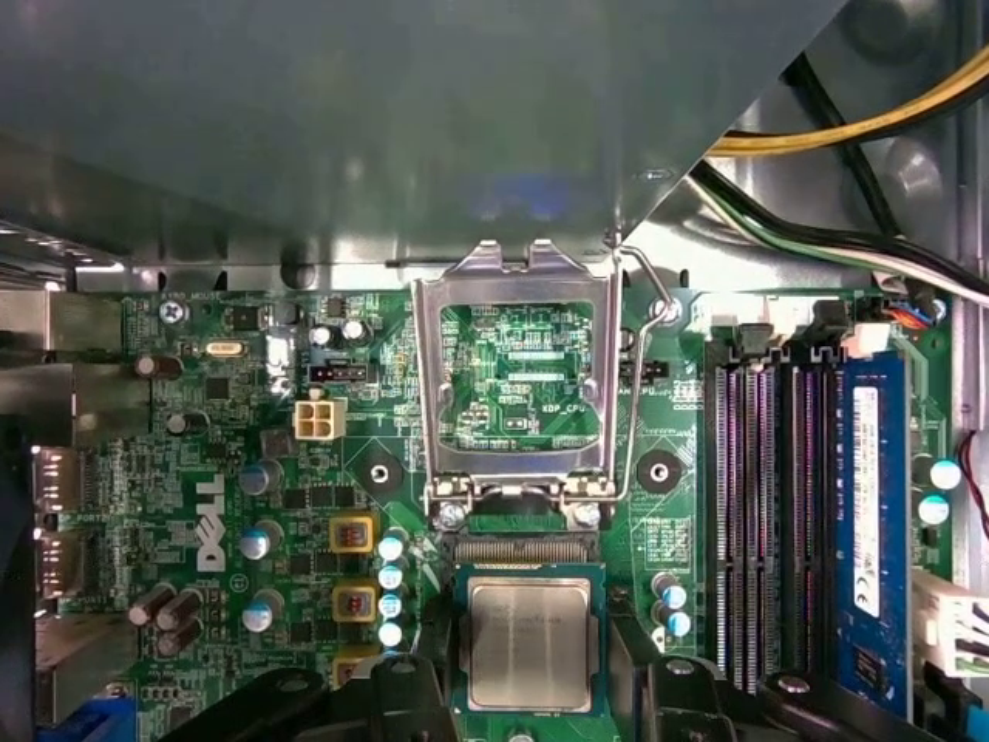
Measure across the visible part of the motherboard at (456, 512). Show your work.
Physical span ≈ 23.4 cm
Opposite edges: (58, 515), (939, 509)
Span in the image = √((939 - 58)² + (515 - 509)²) = 881 px
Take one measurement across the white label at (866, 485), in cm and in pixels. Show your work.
Physical span ≈ 5.3 cm
Opposite edges: (866, 387), (866, 612)
Span in the image = 612 - 387 = 225 px
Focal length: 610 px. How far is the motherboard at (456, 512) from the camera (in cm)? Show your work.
Distance = focal length × physical span / span in the image = 610 × 23.4 / 881 = 16.2 cm
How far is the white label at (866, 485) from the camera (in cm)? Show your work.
Distance = focal length × physical span / span in the image = 610 × 5.3 / 225 = 14.4 cm
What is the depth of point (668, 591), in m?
0.16
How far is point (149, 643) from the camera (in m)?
0.17
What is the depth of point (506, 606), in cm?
14.9
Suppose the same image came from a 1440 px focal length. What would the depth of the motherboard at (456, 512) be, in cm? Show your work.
Distance = focal length × physical span / span in the image = 1440 × 23.4 / 881 = 38.2 cm
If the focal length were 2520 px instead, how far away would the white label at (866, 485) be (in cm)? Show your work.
Distance = focal length × physical span / span in the image = 2520 × 5.3 / 225 = 59.4 cm
